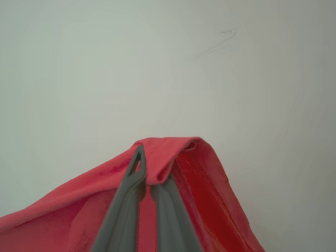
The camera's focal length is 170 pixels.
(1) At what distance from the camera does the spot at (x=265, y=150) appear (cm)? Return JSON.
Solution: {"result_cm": 29.6}
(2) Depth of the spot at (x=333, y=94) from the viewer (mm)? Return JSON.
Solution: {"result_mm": 258}
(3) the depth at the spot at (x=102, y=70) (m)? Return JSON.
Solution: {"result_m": 0.361}
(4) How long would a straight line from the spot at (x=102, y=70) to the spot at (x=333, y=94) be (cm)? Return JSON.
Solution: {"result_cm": 39.3}
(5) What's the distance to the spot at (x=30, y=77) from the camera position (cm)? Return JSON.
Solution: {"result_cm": 45.4}
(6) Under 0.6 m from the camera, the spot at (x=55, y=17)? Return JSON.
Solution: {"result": true}
